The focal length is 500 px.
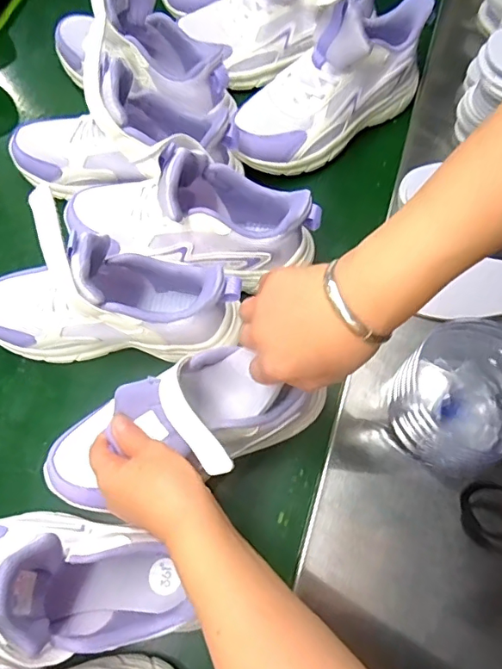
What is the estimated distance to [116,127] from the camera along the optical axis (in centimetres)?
46.4

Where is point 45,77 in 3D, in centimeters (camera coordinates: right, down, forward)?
(-30.8, -38.4, 74.5)

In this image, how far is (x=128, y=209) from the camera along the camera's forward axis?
48.7 cm

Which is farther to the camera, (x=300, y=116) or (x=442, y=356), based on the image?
(x=300, y=116)

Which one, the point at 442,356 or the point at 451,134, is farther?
the point at 451,134

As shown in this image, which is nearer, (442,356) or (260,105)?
(442,356)

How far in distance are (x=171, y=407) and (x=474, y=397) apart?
0.268 m

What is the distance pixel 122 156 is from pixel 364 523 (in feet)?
1.336

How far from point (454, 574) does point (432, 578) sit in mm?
17

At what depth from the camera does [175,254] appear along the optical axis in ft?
1.570

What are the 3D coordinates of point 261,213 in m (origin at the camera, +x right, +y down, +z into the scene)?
(0.010, -0.121, 0.501)

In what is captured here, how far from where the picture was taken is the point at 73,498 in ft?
1.351

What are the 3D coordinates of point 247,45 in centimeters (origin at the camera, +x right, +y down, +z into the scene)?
(-0.4, -34.1, 59.6)

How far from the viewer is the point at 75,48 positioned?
0.597m

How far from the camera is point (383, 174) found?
587mm

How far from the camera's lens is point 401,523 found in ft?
1.353

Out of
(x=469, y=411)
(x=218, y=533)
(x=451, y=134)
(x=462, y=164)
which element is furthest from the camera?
(x=451, y=134)

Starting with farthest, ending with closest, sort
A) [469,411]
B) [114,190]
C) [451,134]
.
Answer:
[451,134], [114,190], [469,411]

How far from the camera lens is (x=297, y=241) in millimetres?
463

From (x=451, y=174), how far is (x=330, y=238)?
295 mm

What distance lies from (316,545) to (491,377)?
0.688 ft

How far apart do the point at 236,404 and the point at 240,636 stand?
191 mm

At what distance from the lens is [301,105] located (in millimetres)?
534
